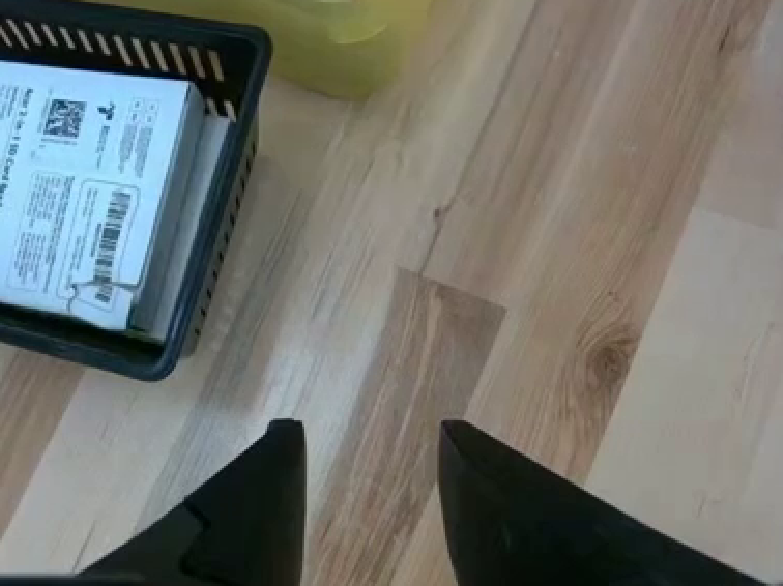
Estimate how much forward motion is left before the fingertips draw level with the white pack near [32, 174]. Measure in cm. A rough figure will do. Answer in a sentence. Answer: The along-axis distance from the fingertips to the white pack near [32, 174] works out to 13 cm.
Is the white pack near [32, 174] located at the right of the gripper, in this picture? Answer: Nope.
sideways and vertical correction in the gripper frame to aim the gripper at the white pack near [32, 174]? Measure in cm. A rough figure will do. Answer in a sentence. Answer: The sideways and vertical offset from the gripper's axis to the white pack near [32, 174] is 11 cm left and 3 cm up.
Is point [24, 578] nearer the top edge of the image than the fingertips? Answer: Nope.
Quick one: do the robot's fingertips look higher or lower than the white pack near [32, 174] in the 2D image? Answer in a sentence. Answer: In the 2D image, the robot's fingertips appear lower than the white pack near [32, 174].
